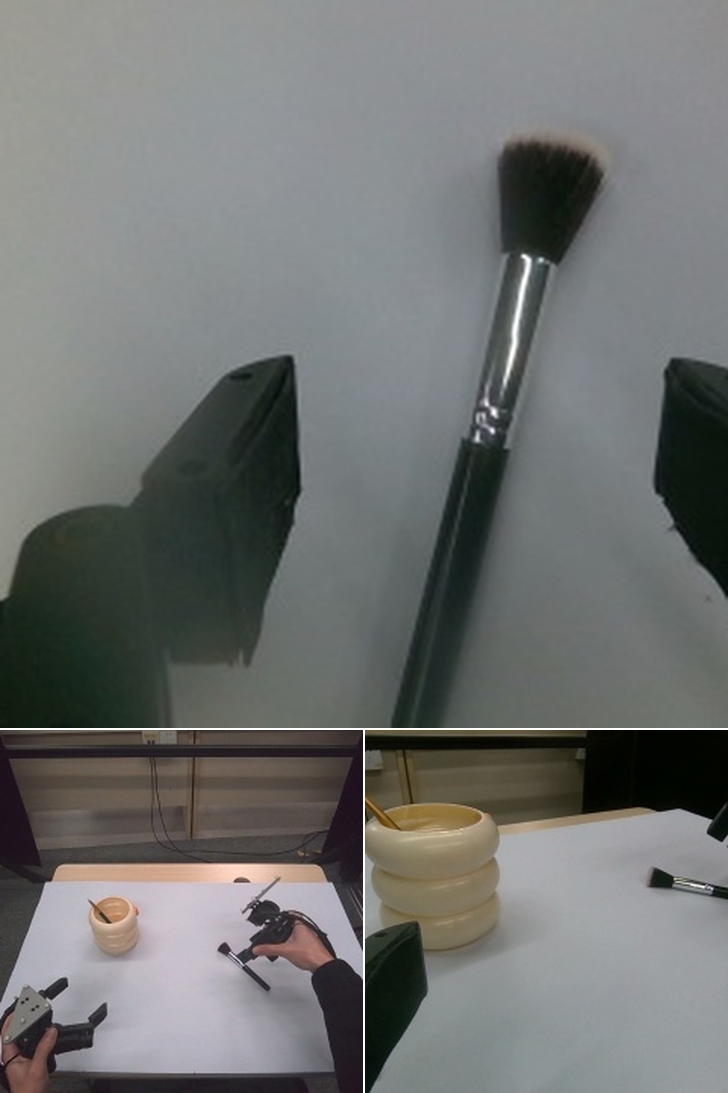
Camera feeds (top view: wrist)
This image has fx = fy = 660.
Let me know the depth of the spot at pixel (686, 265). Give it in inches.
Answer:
6.1 inches
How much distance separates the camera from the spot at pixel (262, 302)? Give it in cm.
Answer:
17.7 centimeters
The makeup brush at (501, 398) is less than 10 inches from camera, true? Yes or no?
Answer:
yes
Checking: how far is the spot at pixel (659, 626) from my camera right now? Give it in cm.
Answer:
14.9 centimeters
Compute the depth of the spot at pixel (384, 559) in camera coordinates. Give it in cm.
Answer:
16.5 centimeters
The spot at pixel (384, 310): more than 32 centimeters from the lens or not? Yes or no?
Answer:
no
